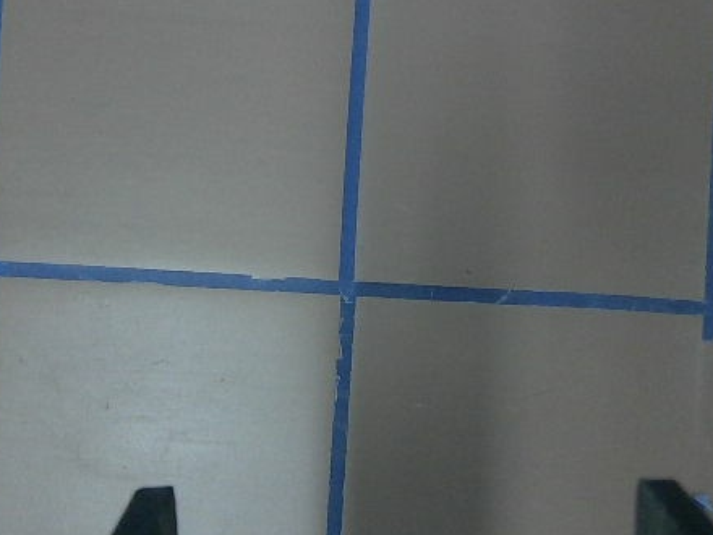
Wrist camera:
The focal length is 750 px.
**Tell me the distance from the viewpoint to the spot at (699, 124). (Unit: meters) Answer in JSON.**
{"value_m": 0.504}

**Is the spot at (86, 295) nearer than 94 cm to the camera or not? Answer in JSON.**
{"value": true}

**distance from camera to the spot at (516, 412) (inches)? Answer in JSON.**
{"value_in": 19.8}

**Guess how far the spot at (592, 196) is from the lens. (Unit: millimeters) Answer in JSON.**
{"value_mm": 502}

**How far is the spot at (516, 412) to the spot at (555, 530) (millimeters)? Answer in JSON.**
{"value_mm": 82}

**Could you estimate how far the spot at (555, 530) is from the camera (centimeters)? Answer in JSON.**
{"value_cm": 50.6}

